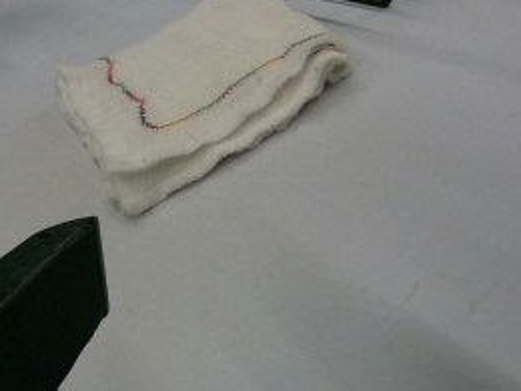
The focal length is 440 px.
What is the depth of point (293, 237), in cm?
17.3
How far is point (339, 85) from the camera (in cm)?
23.1
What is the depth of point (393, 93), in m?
0.216
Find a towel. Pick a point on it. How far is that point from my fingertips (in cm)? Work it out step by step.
Where the fingertips would meet: pixel (310, 225), depth ≈ 11.2 cm
Towel: pixel (177, 103), depth ≈ 22.8 cm
Forward = object depth - fingertip depth = 22.8 - 11.2 = 11.6 cm
Right of the fingertips ≈ -6.0 cm
Down from the fingertips ≈ -5.7 cm
Total distance = √(forward² + right² + down²) = √(11.6² + (-6.0)² + (-5.7)²) = 14.2 cm
